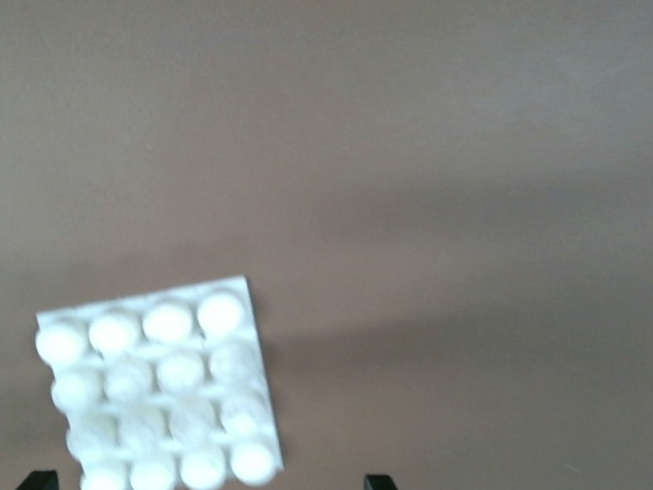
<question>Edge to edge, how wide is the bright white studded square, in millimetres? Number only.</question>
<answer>126</answer>
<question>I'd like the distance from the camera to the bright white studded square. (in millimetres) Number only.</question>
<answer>319</answer>
